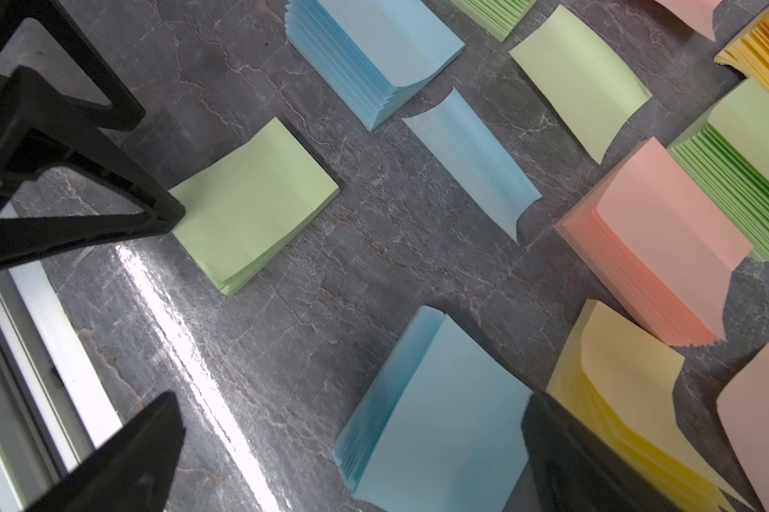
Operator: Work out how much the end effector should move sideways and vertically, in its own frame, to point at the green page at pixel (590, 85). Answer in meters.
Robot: right 0.149 meters and up 0.054 meters
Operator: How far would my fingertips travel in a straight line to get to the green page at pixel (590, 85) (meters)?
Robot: roughly 0.235 meters
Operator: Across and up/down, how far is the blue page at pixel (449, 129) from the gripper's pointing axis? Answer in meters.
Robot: right 0.057 meters and up 0.033 meters
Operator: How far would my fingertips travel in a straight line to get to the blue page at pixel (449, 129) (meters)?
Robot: roughly 0.165 meters
